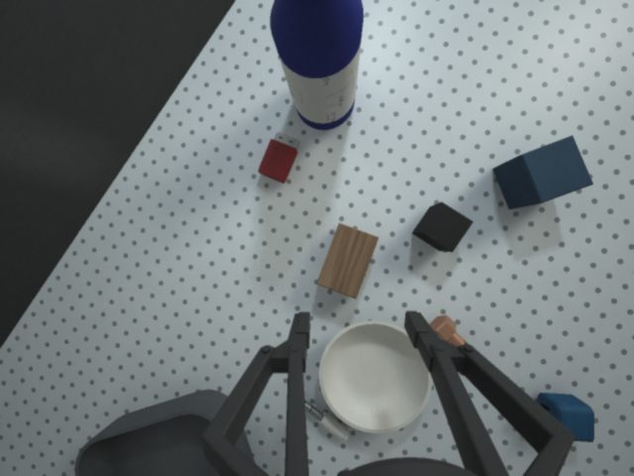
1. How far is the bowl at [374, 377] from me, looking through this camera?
Around 243 millimeters
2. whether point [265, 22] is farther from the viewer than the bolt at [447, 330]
Yes
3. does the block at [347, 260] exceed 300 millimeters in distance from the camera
No
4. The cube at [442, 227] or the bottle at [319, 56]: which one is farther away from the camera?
The cube
